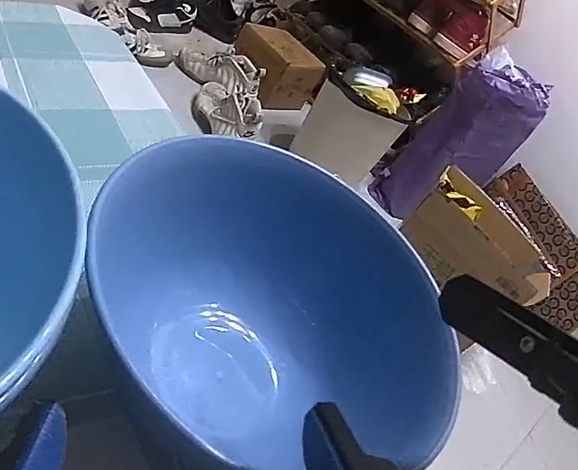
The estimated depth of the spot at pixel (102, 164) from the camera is 36.5 centimetres.
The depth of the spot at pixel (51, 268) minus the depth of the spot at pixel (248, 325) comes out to -12.7 centimetres.
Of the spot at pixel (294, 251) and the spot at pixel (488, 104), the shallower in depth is the spot at pixel (294, 251).
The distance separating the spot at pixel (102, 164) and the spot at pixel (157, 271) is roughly 14.5 centimetres.
